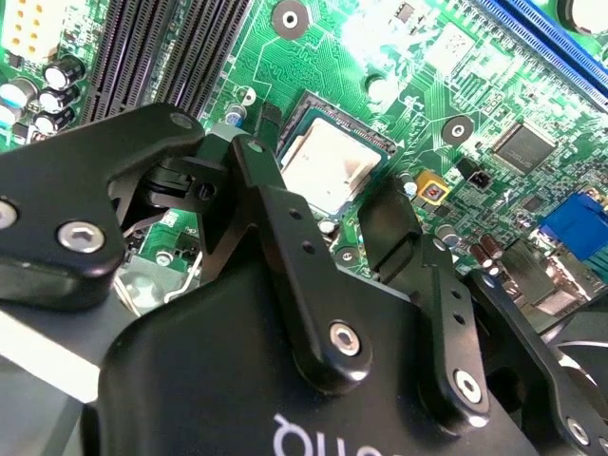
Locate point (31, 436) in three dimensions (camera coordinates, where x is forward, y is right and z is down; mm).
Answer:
(194, -141, 110)

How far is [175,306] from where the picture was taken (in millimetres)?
66

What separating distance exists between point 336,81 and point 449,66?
4.0 cm

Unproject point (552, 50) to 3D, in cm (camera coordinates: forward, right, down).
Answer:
(11.8, 8.0, -5.6)

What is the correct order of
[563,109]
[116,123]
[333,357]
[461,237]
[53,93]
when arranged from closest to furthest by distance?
[333,357] → [116,123] → [53,93] → [563,109] → [461,237]

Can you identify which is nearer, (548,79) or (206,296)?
(206,296)

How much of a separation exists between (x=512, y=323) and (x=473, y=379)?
0.142 ft

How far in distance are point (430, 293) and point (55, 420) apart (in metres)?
0.22

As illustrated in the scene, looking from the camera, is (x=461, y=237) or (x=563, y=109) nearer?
(x=563, y=109)

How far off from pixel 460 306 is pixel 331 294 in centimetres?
4.2

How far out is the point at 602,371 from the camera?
0.13 metres

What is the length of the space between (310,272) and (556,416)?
69mm

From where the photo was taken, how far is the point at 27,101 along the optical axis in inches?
4.95

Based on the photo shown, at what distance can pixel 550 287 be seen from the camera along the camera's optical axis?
0.512 feet

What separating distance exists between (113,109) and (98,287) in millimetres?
91

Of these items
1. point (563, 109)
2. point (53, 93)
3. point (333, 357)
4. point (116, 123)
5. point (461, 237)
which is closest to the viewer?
point (333, 357)

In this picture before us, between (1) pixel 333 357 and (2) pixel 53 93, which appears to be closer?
(1) pixel 333 357

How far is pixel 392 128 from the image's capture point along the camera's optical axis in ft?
0.47

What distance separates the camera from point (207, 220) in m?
0.12

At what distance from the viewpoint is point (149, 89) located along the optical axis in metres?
0.13

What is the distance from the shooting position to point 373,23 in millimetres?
122

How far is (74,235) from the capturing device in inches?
2.48

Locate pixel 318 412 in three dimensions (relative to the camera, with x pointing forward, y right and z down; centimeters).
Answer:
(6.2, 0.3, 3.1)
